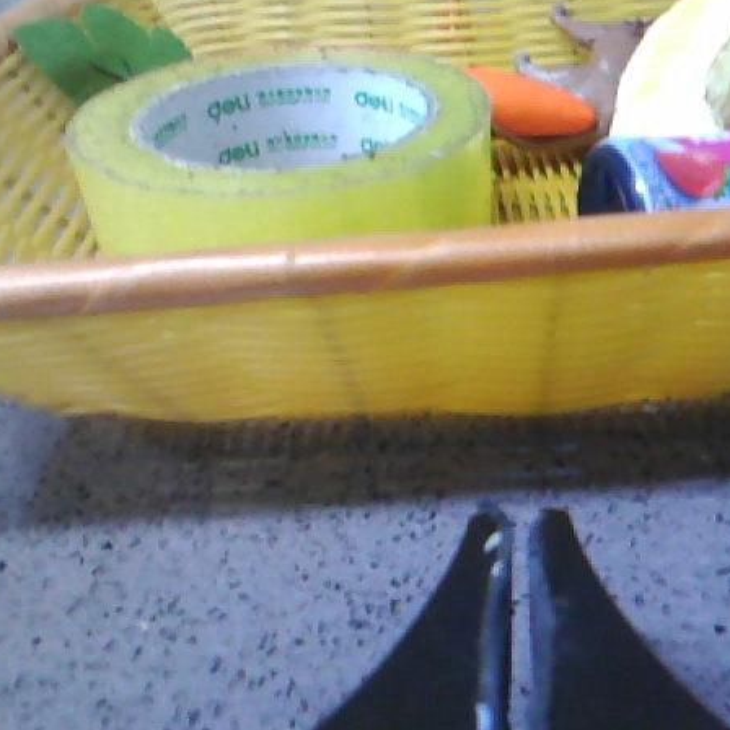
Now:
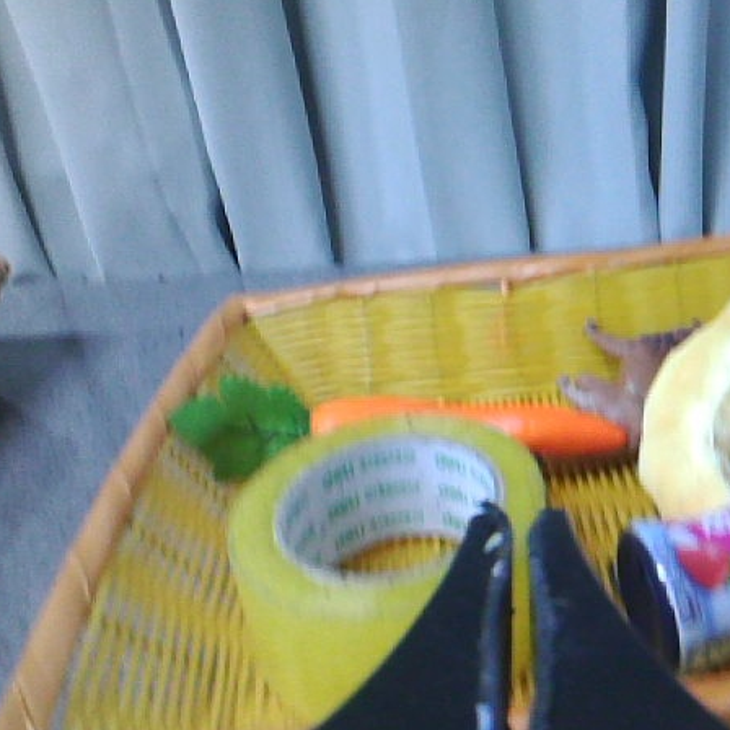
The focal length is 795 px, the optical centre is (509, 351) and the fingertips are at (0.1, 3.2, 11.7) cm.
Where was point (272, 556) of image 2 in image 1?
[124, 145]
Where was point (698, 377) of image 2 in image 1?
[690, 31]
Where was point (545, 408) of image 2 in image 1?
[498, 74]
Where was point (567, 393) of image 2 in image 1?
[527, 70]
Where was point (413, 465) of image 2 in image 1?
[327, 108]
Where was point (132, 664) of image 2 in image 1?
out of view
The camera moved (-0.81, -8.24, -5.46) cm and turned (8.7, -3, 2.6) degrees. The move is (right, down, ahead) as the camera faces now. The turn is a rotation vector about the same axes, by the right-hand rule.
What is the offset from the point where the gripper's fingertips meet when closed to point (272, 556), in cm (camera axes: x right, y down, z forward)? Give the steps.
Same point in image 1: (124, 145)
Lens distortion: small
With the camera's turn undone = (124, 145) rotated by (-8.7, 3, -2.6) degrees = (177, 289)
Parallax in y = 289 - 556 = -267 px
Pixels from centre = 289 - 351 = -62 px
Depth = (focal length · move down - pixels from centre · move ahead) / parallax = (795 · (-8.24) - (-62) · (-5.46)) / (-267) = (-6550.8 - 338.52) / (-267) = -6889.32 / (-267) = 25.8 cm
Right of the camera = (x - centre x) · depth / focal length = (272 - 509) · 25.8 / 795 = -7.7 cm
Down from the camera = (y - centre y) · depth / focal length = (556 - 351) · 25.8 / 795 = 6.7 cm
Offset = (right, down, depth) - fingertips = (-7.7, 6.7, 25.8) - (0.1, 3.2, 11.7) = (-7.8, 3.5, 14.1) cm
Between the fingers? no
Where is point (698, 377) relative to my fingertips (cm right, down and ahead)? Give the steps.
Same point in image 1: (690, 31)
Lens distortion: small
With the camera's turn undone = (690, 31) rotated by (-8.7, 3, -2.6) degrees = (713, 153)
Parallax in y = 153 - 377 = -224 px
Pixels from centre = 153 - 351 = -198 px
Depth = (focal length · move down - pixels from centre · move ahead) / parallax = (795 · (-8.24) - (-198) · (-5.46)) / (-224) = (-6550.8 - 1081.08) / (-224) = -7631.88 / (-224) = 34.1 cm
Right of the camera = (x - centre x) · depth / focal length = (698 - 509) · 34.1 / 795 = 8.1 cm
Down from the camera = (y - centre y) · depth / focal length = (377 - 351) · 34.1 / 795 = 1.1 cm
Offset = (right, down, depth) - fingertips = (8.1, 1.1, 34.1) - (0.1, 3.2, 11.7) = (8.0, -2.1, 22.4) cm
Between the fingers? no
